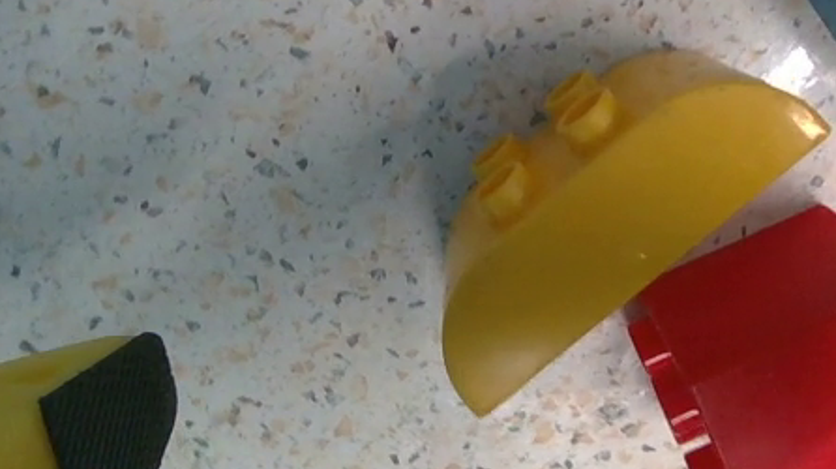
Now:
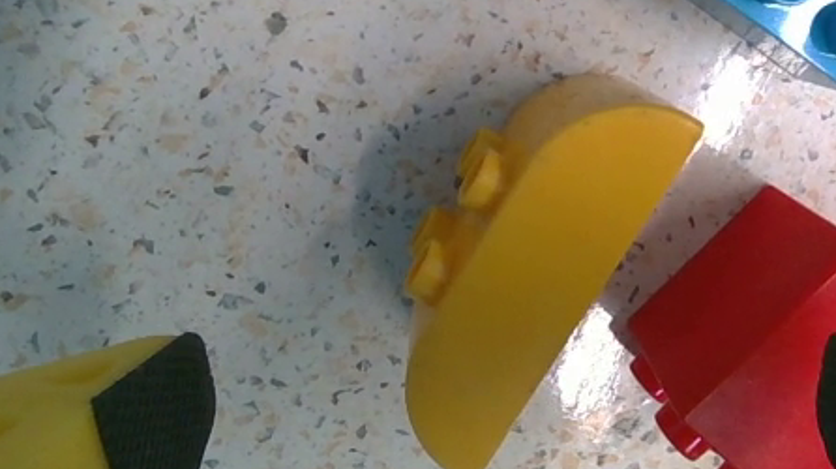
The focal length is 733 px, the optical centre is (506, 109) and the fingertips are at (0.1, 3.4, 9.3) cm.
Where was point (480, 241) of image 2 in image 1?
[570, 178]
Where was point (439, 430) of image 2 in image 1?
[466, 357]
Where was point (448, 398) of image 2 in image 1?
[487, 327]
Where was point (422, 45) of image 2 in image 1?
out of view
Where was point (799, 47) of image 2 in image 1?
out of view
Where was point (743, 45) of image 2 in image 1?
out of view
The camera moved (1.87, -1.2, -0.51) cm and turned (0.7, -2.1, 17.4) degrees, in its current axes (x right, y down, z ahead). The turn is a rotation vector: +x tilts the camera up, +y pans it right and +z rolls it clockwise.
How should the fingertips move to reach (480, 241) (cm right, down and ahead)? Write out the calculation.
Match in image 1: (570, 178)
Lens distortion: small
Corrected for the turn = (570, 178) rotated by (-0.7, 2.1, -17.4) degrees = (616, 161)
Parallax in x = 616 - 480 = 136 px
Pixels from centre = 616 - 506 = 110 px
Depth = (focal length * move right - pixels from centre * move ahead) / parallax = (733 * 1.87 - 110 * (-0.51)) / 136 = (1370.71 - (-56.1)) / 136 = 1426.81 / 136 = 10.5 cm
Right of the camera = (x - centre x) * depth / focal length = (480 - 506) * 10.5 / 733 = -0.4 cm
Down from the camera = (y - centre y) * depth / focal length = (241 - 109) * 10.5 / 733 = 1.9 cm
From the fingertips = (right, down, depth) - fingertips = (-0.4, 1.9, 10.5) - (0.1, 3.4, 9.3) = (-0.5, -1.5, 1.2) cm
Would closing now pinch that exact spot? no
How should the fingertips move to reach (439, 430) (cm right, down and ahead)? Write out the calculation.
Match in image 1: (466, 357)
Lens distortion: small
Corrected for the turn = (466, 357) rotated by (-0.7, 2.1, -17.4) degrees = (570, 364)
Parallax in x = 570 - 439 = 131 px
Pixels from centre = 570 - 506 = 64 px
Depth = (focal length * move right - pixels from centre * move ahead) / parallax = (733 * 1.87 - 64 * (-0.51)) / 131 = (1370.71 - (-32.64)) / 131 = 1403.35 / 131 = 10.7 cm
Right of the camera = (x - centre x) * depth / focal length = (439 - 506) * 10.7 / 733 = -1.0 cm
Down from the camera = (y - centre y) * depth / focal length = (430 - 109) * 10.7 / 733 = 4.7 cm
From the fingertips = (right, down, depth) - fingertips = (-1.0, 4.7, 10.7) - (0.1, 3.4, 9.3) = (-1.1, 1.3, 1.4) cm
Would closing now pinch that exact spot? maybe
